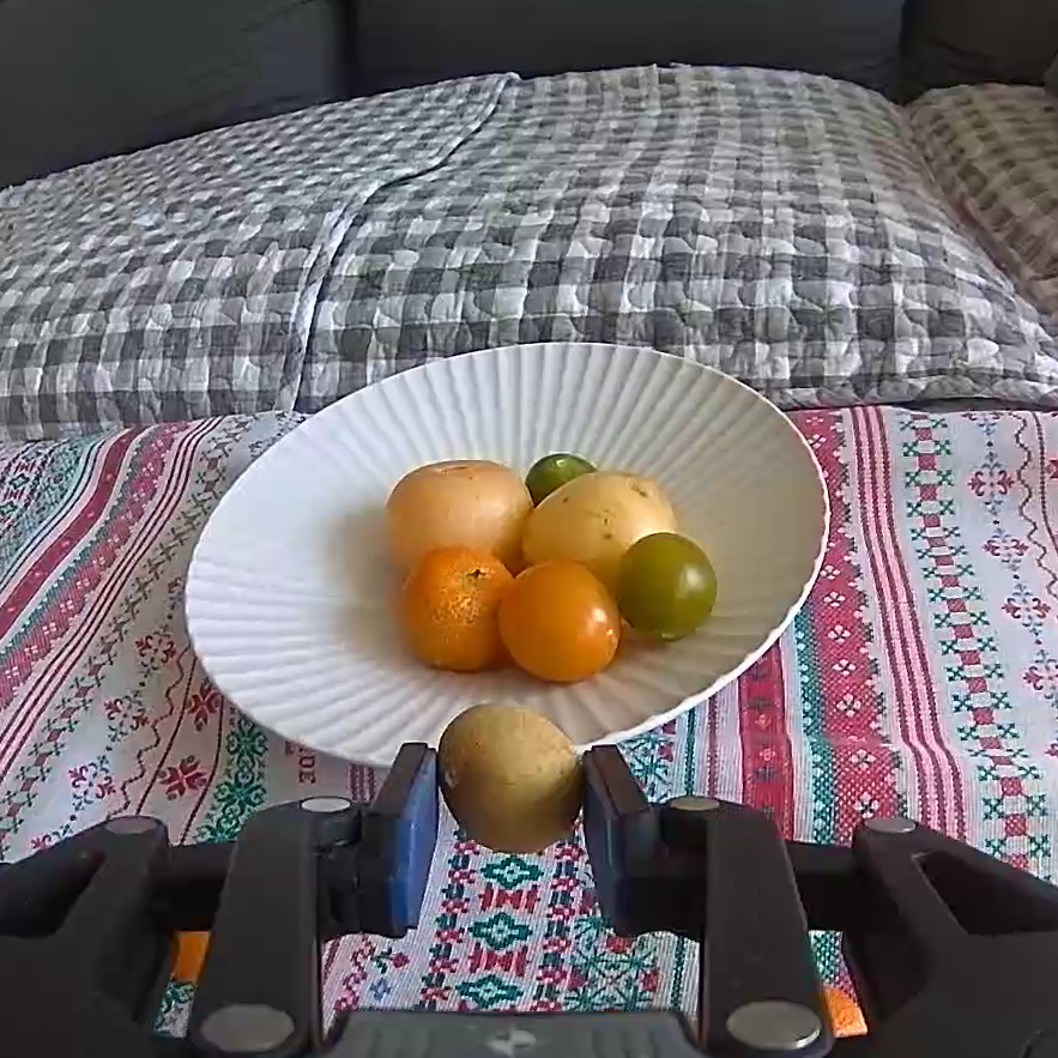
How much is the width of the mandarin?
3.0 centimetres.
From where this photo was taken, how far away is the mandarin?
26.2 centimetres.
